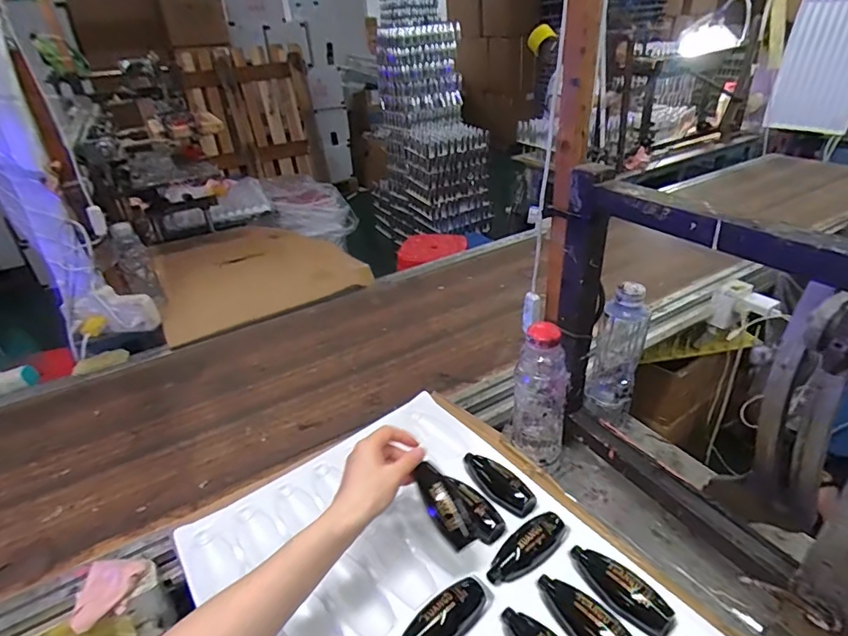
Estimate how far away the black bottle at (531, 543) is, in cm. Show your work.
Edge pixels: (489, 581), (560, 518)
Physical span ≈ 9.8 cm
Span in the image = √((560 − 489)² + (581 − 518)²) = 95 px
Focal length ≈ 490 px
Depth = focal length × physical span / span in the image = 490 × 9.8 / 95 = 50.5 cm
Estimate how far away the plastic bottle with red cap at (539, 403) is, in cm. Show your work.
Edge pixels: (548, 321), (537, 464)
Physical span ≈ 17.9 cm
Span in the image = √((548 − 537)² + (464 − 321)²) = 143 px
Depth = focal length × physical span / span in the image = 490 × 17.9 / 143 = 61.3 cm
